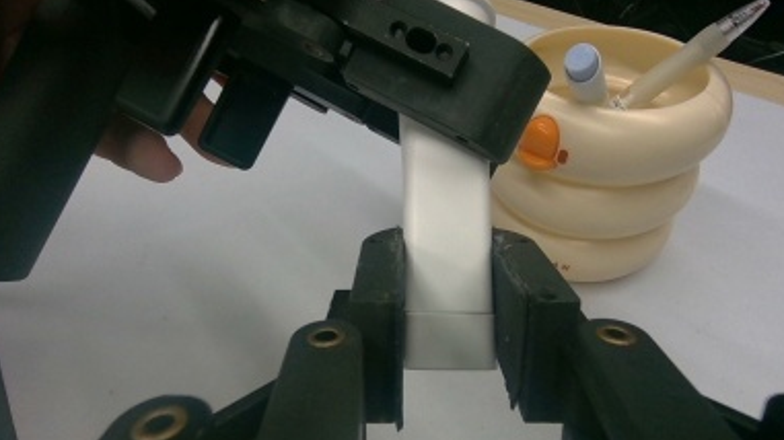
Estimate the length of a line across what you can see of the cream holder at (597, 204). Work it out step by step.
True size ~ 12.3 cm
Edges: (578, 280), (641, 31)
Apparent size = sqrt((641 - 578)**2 + (280 - 31)**2) = 257 px
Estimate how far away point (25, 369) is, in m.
0.216
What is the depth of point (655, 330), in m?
0.211
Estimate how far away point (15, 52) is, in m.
0.117
